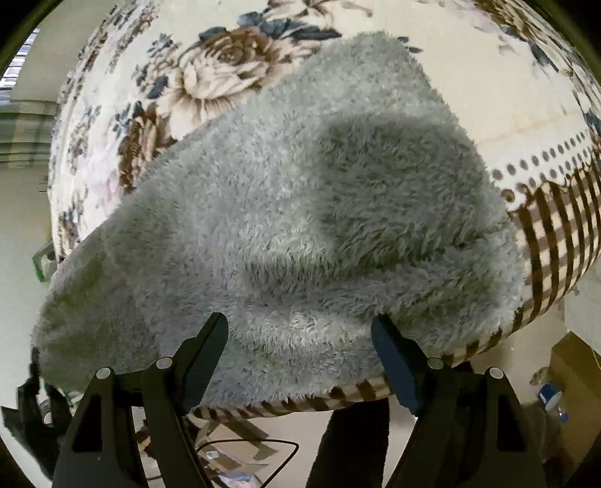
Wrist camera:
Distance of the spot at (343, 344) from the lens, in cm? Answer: 13.9cm
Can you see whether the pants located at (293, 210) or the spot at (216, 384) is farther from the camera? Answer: The spot at (216, 384)
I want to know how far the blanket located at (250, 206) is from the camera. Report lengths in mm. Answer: 156mm
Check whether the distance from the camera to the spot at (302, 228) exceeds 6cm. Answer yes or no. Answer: Yes
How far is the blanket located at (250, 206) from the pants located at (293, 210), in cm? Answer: 3.2cm
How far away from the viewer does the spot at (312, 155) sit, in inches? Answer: 5.5in
